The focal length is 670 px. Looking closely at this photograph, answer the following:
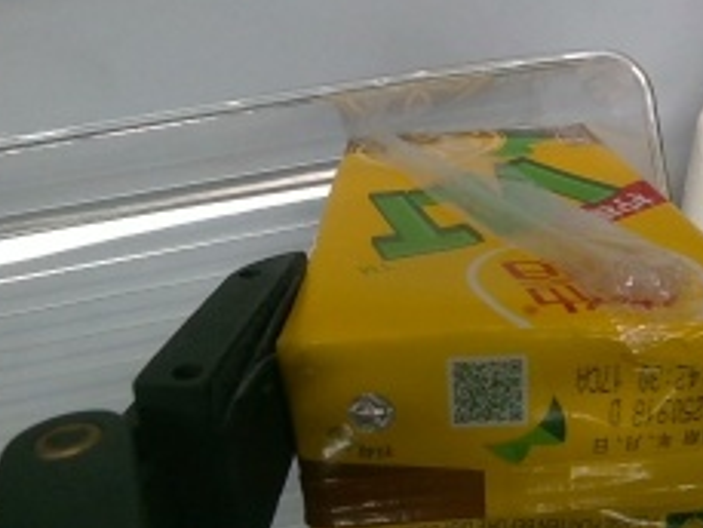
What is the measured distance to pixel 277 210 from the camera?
21.1cm

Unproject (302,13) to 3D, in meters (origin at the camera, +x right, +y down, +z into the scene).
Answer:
(-0.014, -0.078, 0.210)

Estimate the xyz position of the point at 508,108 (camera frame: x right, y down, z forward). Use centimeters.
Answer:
(5.1, -5.0, 20.9)

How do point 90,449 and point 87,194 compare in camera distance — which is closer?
point 90,449

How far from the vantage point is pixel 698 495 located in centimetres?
7.5

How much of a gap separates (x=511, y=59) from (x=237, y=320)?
0.519 feet

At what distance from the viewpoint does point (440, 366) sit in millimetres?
72

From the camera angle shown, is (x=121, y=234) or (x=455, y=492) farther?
(x=121, y=234)

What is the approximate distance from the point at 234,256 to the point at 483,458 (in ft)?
0.483

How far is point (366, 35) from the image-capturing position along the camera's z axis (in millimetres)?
210

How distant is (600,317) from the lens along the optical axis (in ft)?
0.233

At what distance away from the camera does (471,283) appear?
0.079m

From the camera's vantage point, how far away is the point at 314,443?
79 mm

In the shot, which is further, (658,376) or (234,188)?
(234,188)

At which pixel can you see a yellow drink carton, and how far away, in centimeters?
[529, 379], 7.1 centimeters

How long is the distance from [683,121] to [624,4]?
0.044m

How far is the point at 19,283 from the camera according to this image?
8.40 inches
